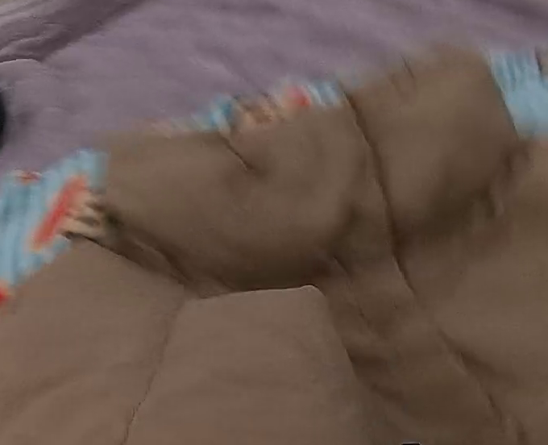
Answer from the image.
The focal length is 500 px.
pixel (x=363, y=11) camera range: 49.3 cm
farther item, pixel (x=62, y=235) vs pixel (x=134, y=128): Pixel (x=134, y=128)
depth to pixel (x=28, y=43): 55.9 cm
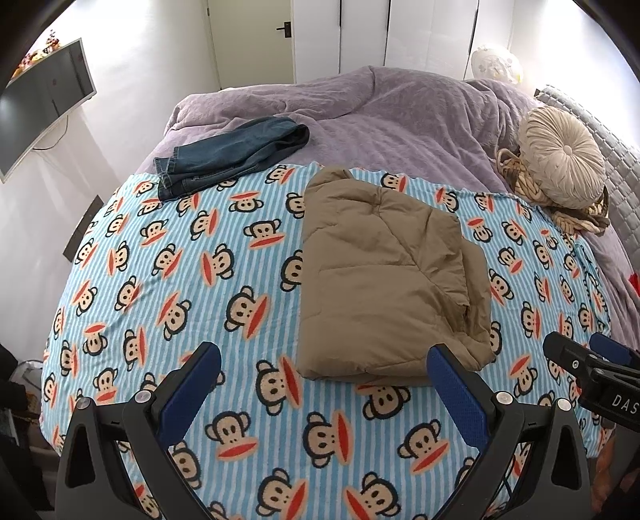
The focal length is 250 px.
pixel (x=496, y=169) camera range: 62.3 cm
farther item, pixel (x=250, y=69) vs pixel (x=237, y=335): Pixel (x=250, y=69)
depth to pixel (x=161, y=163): 54.1 cm
